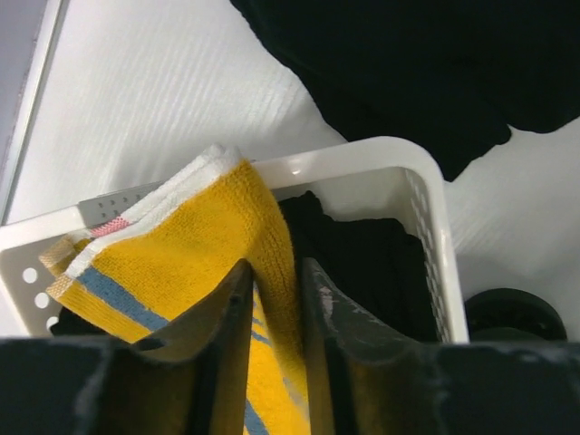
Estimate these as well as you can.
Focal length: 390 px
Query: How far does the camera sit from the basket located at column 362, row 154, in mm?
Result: approximately 136 millimetres
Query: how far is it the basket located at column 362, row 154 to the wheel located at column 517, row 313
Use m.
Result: approximately 0.136 metres
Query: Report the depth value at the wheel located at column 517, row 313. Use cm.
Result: approximately 20.4 centimetres
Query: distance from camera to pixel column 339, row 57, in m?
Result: approximately 0.182 metres
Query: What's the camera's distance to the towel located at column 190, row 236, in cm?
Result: approximately 13.9 centimetres
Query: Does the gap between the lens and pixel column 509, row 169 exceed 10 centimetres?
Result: yep
